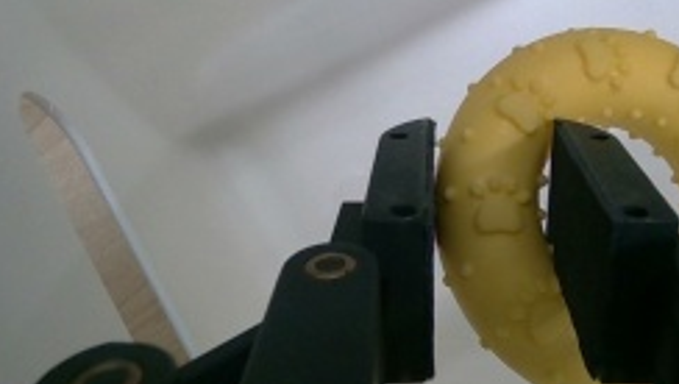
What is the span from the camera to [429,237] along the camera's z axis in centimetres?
7.8

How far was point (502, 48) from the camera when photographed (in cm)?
22.3

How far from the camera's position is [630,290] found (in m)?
0.072

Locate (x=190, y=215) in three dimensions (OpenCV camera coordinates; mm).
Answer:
(-51, 8, 225)

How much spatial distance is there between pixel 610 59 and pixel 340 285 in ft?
0.179

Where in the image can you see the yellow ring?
(493, 198)

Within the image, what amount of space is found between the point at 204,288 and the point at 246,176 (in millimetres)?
41

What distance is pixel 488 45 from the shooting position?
223 mm

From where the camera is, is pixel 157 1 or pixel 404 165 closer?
pixel 404 165

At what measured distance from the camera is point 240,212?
0.223 metres

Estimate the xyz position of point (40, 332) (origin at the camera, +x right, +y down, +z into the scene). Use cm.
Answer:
(-4.1, 1.9, 9.4)

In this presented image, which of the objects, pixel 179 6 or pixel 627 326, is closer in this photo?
pixel 627 326

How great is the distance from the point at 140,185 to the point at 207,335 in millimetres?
57

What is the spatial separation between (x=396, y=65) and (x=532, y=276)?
0.475 ft

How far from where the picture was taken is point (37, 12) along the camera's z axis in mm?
151

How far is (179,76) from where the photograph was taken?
0.717ft

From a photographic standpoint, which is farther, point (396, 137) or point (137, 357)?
point (396, 137)

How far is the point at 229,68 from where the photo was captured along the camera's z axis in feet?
0.732
